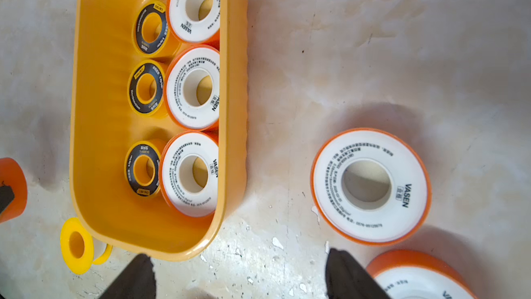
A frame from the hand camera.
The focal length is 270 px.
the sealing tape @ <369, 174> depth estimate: 0.20 m
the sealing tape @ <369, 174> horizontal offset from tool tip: 0.09 m right
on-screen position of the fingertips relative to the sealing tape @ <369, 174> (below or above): below
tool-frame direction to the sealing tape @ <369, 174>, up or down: down
